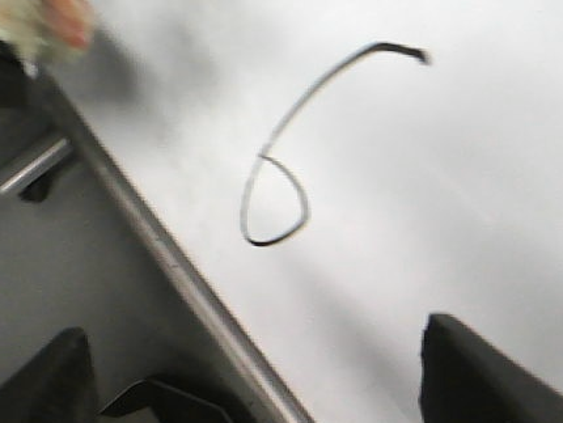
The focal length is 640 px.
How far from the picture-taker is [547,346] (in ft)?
0.664

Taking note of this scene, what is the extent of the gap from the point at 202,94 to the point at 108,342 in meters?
1.036

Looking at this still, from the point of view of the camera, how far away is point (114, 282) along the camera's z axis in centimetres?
127.6

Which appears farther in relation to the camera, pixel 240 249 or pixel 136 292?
pixel 136 292

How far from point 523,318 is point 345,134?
8.7cm

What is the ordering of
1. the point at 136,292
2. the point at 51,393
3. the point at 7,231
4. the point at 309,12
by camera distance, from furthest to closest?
1. the point at 7,231
2. the point at 136,292
3. the point at 309,12
4. the point at 51,393

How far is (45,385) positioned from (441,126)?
0.509ft

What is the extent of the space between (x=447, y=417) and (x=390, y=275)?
13.7cm

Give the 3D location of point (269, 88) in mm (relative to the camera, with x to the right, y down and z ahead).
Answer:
(-5, -50, 259)

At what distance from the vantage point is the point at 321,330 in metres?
0.271

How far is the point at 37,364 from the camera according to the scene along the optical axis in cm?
9.6

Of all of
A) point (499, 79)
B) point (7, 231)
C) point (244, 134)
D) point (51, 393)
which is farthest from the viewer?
point (7, 231)

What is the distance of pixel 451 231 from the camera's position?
21.6 cm

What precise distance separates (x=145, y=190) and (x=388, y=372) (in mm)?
164

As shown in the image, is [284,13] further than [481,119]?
Yes

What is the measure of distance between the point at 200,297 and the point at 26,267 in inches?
44.50

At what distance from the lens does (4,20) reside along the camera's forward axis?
202 mm

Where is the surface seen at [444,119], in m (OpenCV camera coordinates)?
(0.052, -0.029, 0.208)

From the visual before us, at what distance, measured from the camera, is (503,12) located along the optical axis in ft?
0.611

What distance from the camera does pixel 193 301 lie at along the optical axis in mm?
327

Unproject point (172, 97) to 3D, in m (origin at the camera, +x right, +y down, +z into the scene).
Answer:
(-0.053, -0.055, 0.308)

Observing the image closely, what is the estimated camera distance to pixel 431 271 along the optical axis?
0.225 meters

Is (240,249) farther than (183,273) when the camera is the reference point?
No
